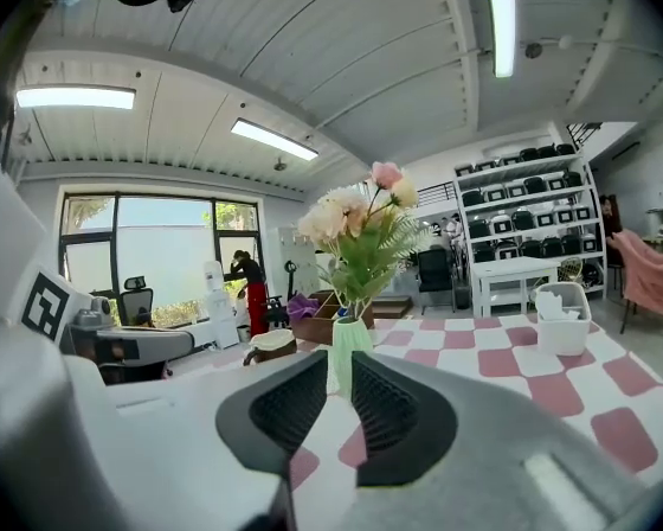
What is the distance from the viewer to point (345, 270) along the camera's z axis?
0.676ft

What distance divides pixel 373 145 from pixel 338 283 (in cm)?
330.4

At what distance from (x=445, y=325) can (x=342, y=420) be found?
0.346 meters

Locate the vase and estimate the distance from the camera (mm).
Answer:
(346, 349), 206 mm

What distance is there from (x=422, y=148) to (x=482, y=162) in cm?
109.8

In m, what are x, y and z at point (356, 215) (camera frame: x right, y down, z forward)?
(0.030, -0.059, 0.203)

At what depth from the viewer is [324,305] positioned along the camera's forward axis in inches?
19.71

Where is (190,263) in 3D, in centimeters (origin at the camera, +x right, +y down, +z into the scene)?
(-238.5, -2.5, 259.0)

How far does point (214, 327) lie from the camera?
2.384 metres

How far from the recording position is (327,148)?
105.43 inches

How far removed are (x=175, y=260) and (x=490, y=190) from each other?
15.585 ft

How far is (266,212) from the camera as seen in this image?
353.6 cm

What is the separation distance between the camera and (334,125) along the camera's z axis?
2124mm

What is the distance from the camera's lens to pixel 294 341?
14.40 inches

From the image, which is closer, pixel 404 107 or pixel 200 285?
pixel 404 107

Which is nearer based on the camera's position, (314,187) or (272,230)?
(272,230)

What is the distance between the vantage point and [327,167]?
3.317 metres

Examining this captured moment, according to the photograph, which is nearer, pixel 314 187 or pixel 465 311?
pixel 465 311
